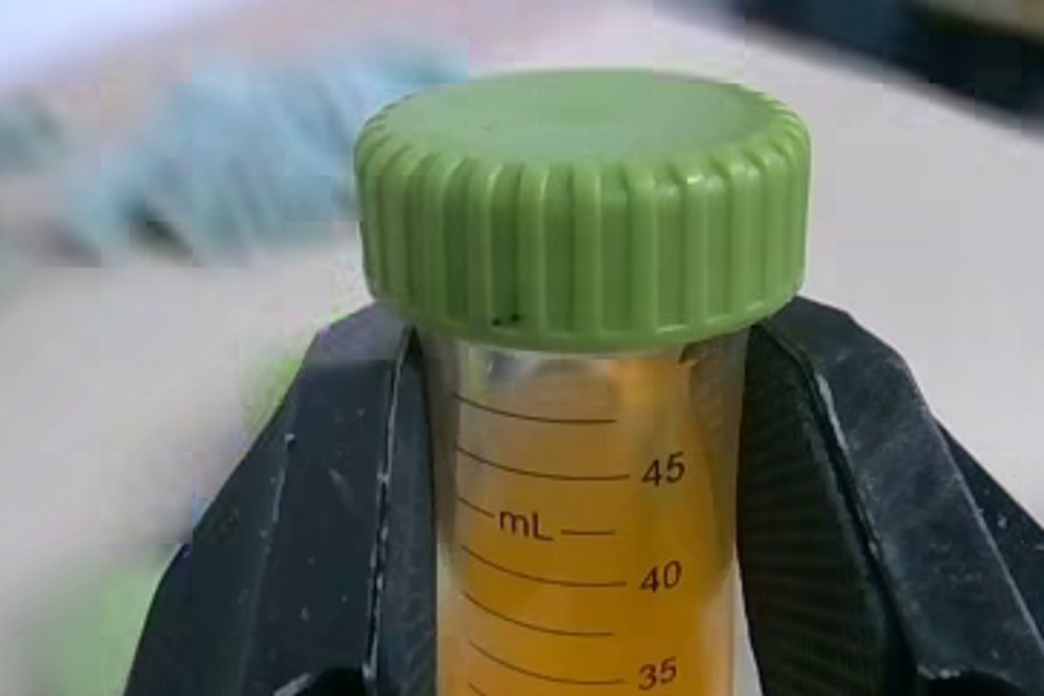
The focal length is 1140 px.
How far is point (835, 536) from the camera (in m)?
0.067
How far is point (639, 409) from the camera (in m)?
0.079
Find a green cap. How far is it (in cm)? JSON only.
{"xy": [614, 208], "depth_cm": 7.0}
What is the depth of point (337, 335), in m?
0.088
